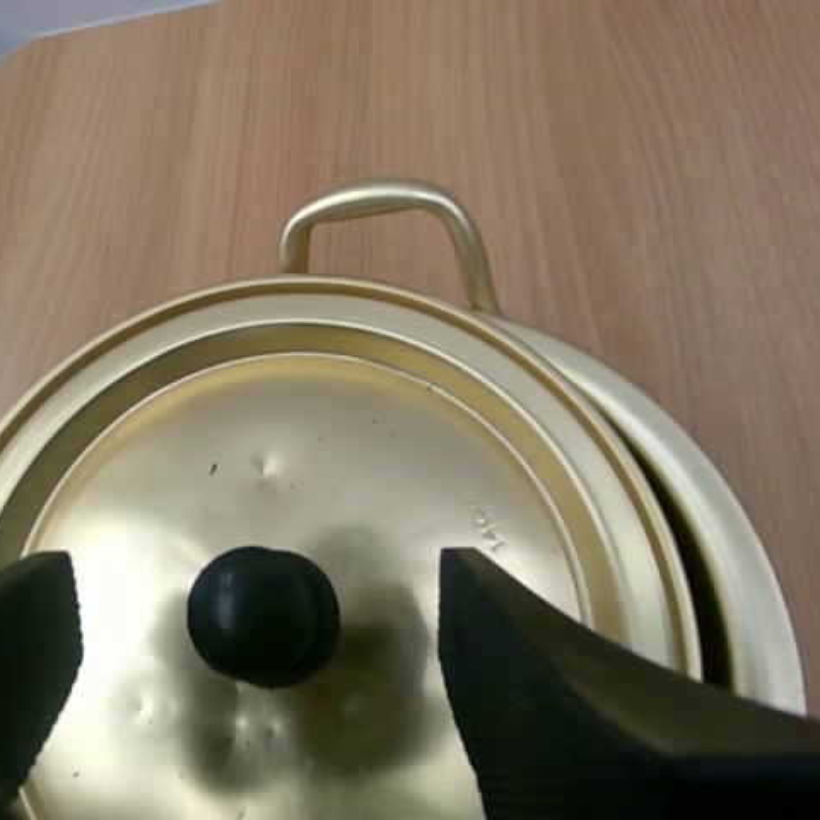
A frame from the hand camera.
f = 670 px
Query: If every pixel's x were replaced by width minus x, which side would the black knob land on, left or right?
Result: right
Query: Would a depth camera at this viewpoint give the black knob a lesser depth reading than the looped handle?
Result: yes
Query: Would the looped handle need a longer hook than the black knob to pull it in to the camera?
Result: yes
